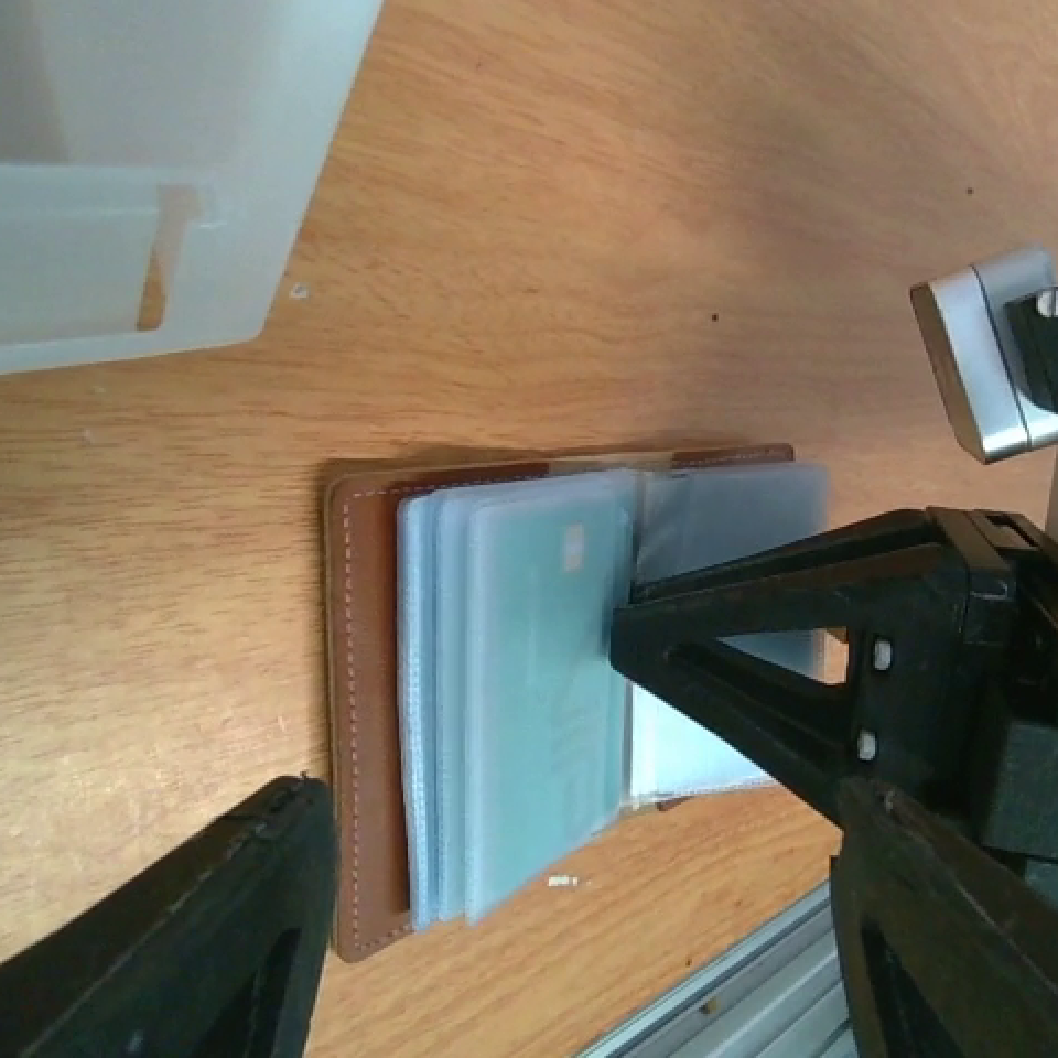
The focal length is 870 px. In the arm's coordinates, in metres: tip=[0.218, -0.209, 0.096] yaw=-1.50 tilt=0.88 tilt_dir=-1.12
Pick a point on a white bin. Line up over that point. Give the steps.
White bin: pixel (111, 236)
Spot straight below the gripper: (220, 654)
Gap right in the picture ≈ -0.029 m
Gap up in the picture ≈ 0.064 m
Picture right, in the arm's axes = (cos(yaw), sin(yaw)) = (cos(-1.50), sin(-1.50)) = (0.071, -0.997)
Picture up, in the arm's axes = (-sin(yaw), cos(yaw)) = (0.997, 0.071)
Move = gap right · picture right + gap up · picture up = -0.029 · (0.071, -0.997) + 0.064 · (0.997, 0.071) = (0.062, 0.033) m
Goal = tip + move = (0.218, -0.209) + (0.062, 0.033) = (0.280, -0.176) m
Distance to move = √(0.062² + 0.033²) = 0.070 m
Already lined up (within 0.02 m)? 0.070 ≥ 0.02, so no
